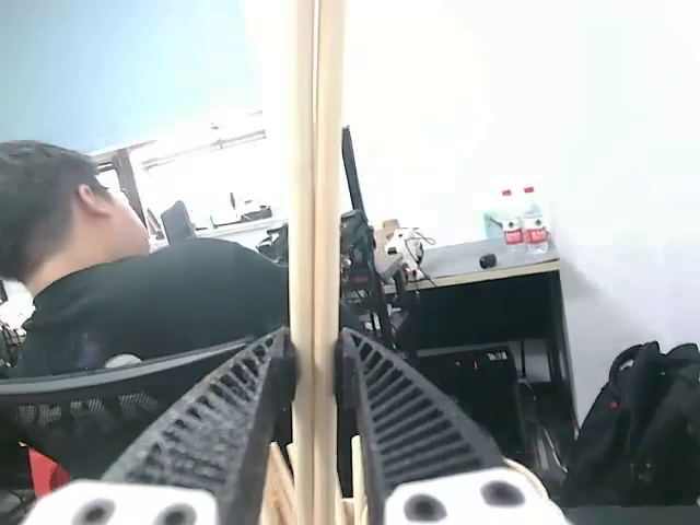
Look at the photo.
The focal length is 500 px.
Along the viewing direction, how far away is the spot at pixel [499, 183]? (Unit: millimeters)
1195 mm
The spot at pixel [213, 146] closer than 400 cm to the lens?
yes
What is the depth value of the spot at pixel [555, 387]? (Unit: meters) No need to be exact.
1.10 m
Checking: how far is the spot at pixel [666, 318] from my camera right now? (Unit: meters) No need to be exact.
0.90 m
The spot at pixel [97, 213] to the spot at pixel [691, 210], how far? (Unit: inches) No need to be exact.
36 in
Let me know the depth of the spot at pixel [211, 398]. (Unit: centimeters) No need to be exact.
10 cm
